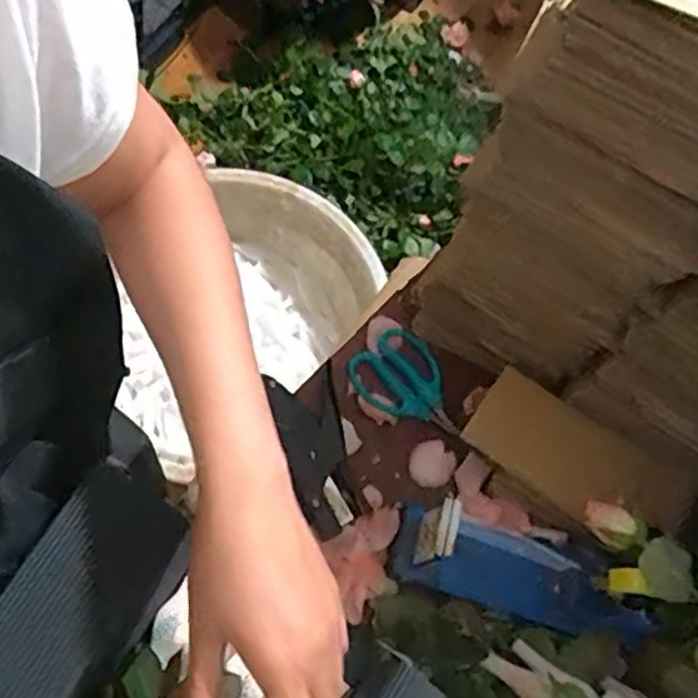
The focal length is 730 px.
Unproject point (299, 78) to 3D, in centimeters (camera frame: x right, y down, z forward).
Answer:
(-12.5, -66.1, 179.2)

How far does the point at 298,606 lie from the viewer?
0.369 metres

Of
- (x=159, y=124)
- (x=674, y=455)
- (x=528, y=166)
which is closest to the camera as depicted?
(x=159, y=124)

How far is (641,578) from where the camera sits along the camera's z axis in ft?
1.703

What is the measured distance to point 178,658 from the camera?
19.69 inches

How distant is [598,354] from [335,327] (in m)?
0.827

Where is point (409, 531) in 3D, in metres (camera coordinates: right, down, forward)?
(0.048, 0.151, 0.616)

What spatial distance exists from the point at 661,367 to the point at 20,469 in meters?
0.458

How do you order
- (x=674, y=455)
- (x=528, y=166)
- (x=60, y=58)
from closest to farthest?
(x=60, y=58)
(x=528, y=166)
(x=674, y=455)

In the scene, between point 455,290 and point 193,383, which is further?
point 455,290

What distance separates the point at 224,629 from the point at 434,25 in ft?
6.197

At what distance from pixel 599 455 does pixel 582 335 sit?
0.402ft

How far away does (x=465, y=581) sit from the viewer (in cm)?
60.8

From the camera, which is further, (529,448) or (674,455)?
(529,448)

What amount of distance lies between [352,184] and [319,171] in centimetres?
7.9

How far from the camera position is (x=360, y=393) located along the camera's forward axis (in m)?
0.679

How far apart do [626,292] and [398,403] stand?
0.222 meters

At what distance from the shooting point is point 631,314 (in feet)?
1.825

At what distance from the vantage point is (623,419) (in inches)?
24.86

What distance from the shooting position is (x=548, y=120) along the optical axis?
469 millimetres

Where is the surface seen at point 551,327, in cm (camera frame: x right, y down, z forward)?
(15.8, -1.7, 60.8)

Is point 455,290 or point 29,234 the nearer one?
point 29,234

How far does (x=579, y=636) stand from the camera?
1.970 ft
